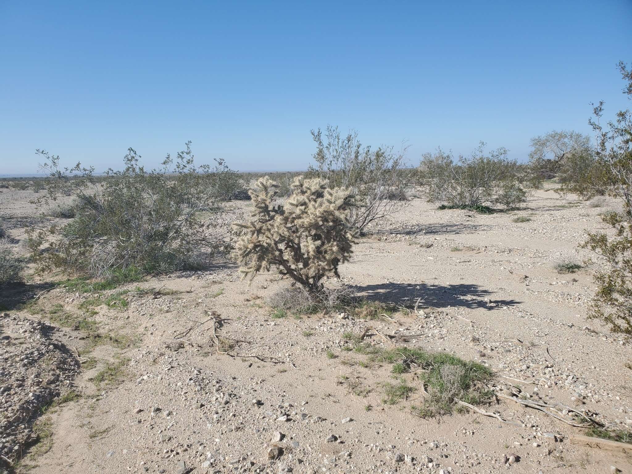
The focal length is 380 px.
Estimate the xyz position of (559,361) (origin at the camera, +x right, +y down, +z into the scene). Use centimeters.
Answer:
(324, 166, 500)

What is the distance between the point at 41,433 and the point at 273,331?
324 cm

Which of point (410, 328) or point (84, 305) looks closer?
point (410, 328)

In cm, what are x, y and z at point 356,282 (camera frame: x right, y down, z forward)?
(95, 107, 882)

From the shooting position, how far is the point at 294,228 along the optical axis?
6910mm

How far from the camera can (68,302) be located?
8.16m

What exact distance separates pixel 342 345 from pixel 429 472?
100 inches

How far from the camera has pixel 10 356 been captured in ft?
17.5

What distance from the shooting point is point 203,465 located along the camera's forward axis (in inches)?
137

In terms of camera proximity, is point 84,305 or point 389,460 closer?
point 389,460

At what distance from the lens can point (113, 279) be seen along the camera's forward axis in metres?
9.28

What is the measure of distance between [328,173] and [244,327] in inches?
372

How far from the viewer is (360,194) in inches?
580

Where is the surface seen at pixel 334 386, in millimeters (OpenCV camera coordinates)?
(228, 1895, 4746)

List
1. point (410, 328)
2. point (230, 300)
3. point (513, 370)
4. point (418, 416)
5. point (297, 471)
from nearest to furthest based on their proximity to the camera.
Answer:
point (297, 471) → point (418, 416) → point (513, 370) → point (410, 328) → point (230, 300)

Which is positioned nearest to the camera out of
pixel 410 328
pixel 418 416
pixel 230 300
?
pixel 418 416

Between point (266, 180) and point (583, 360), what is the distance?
18.0 ft

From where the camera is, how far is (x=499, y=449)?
3.56 meters

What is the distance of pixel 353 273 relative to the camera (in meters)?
9.57

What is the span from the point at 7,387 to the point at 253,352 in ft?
10.00

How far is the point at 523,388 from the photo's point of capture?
14.6 feet

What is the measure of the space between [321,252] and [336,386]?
2.63 m
